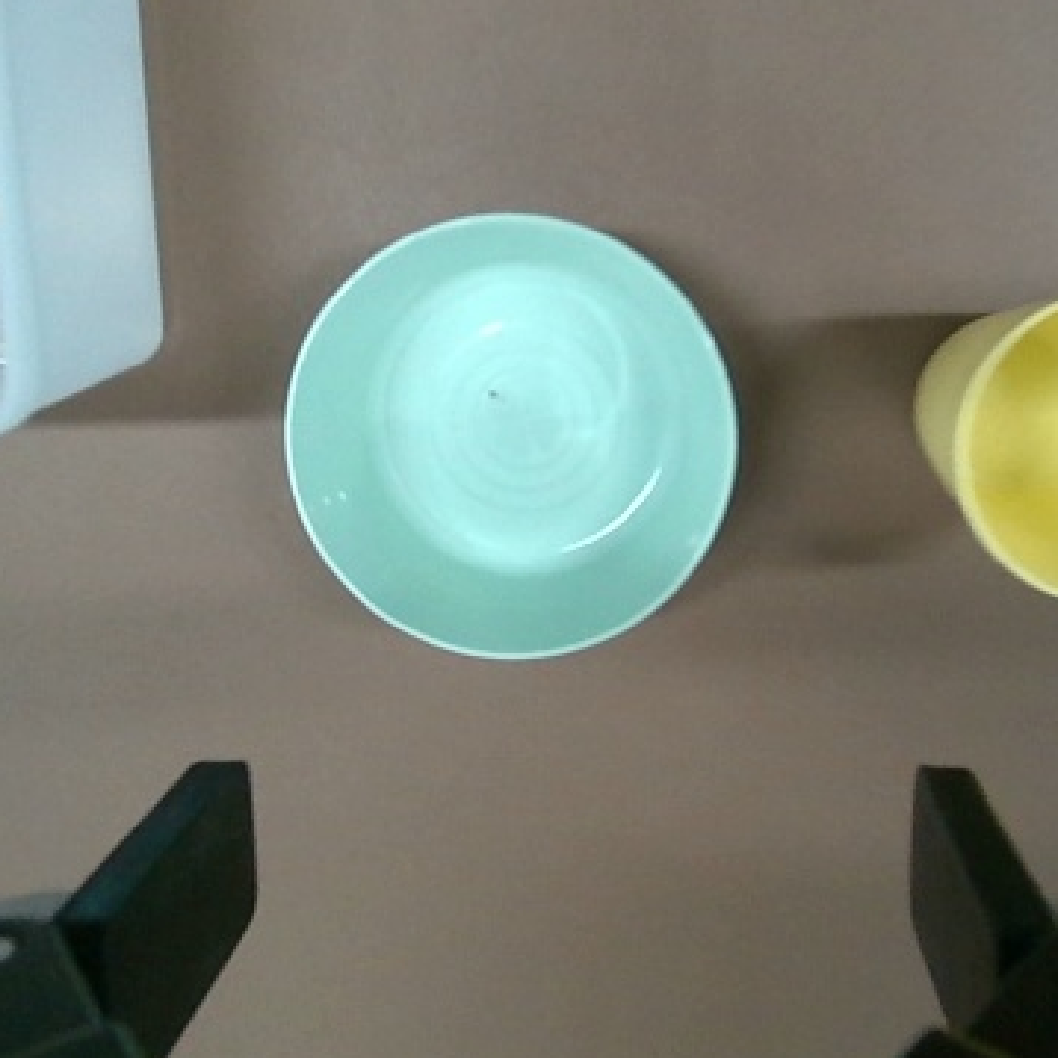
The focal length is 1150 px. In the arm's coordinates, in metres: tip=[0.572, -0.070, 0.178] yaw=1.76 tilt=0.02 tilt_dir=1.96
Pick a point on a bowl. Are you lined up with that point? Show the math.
Bowl: pixel (509, 418)
Spot straight below the gripper: (607, 568)
Offset right in the picture ≈ -0.028 m
Offset up in the picture ≈ 0.043 m
Picture right, in the arm's axes = (cos(yaw), sin(yaw)) = (cos(1.76), sin(1.76)) = (-0.188, 0.982)
Picture up, in the arm's axes = (-sin(yaw), cos(yaw)) = (-0.982, -0.188)
Move = offset right * picture right + offset up * picture up = -0.028 * (-0.188, 0.982) + 0.043 * (-0.982, -0.188) = (-0.037, -0.036) m
New position = tip + move = (0.572, -0.070) + (-0.037, -0.036) = (0.535, -0.106) m
Distance to move = sqrt((-0.037)^2 + (-0.036)^2) = 0.052 m
Lined up (within 0.02 m)? 0.052 >= 0.02, so no
